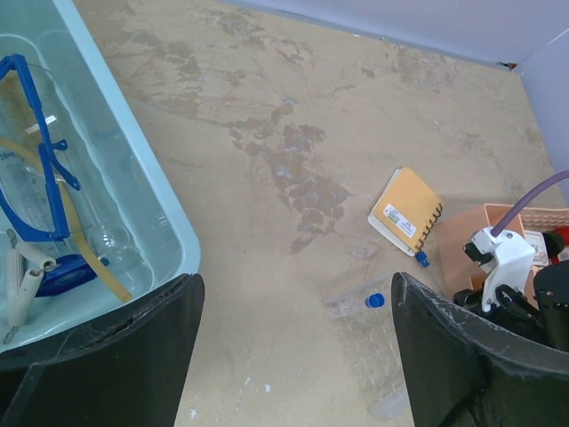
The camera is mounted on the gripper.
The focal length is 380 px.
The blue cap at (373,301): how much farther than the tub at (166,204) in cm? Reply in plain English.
Subtracting the depth of the tub at (166,204) from that of the blue cap at (373,301) gives 20.0 centimetres.
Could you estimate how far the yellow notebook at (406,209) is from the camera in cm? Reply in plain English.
The camera sees the yellow notebook at (406,209) at a depth of 49.8 centimetres.
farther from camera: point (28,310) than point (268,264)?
No.
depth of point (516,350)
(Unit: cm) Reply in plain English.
From where the picture was taken, point (516,350) is about 7.2 centimetres away.
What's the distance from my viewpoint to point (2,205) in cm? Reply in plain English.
The camera is separated from point (2,205) by 30.3 centimetres.
